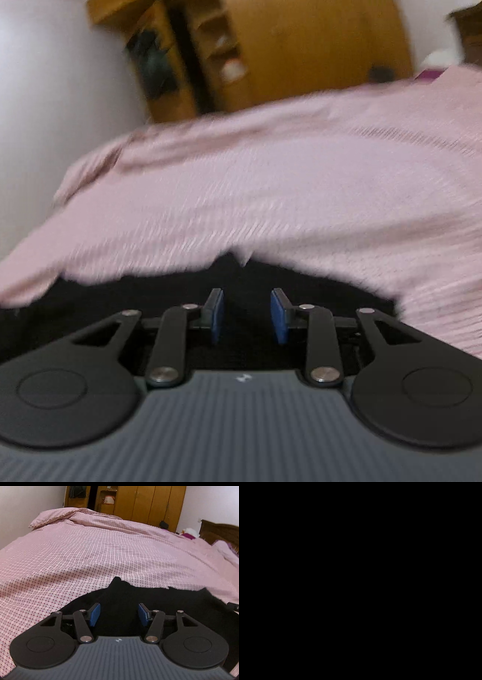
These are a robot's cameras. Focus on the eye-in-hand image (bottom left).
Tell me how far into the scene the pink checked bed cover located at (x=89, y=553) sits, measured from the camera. About 33.2 centimetres
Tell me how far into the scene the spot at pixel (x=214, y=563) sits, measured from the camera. About 67.6 centimetres
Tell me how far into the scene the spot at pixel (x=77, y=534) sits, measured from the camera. About 49.2 centimetres
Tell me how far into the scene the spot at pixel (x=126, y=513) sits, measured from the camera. About 223.2 centimetres
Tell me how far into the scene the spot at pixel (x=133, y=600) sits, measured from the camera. About 19.5 centimetres
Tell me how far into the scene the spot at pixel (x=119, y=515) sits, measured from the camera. About 225.6 centimetres
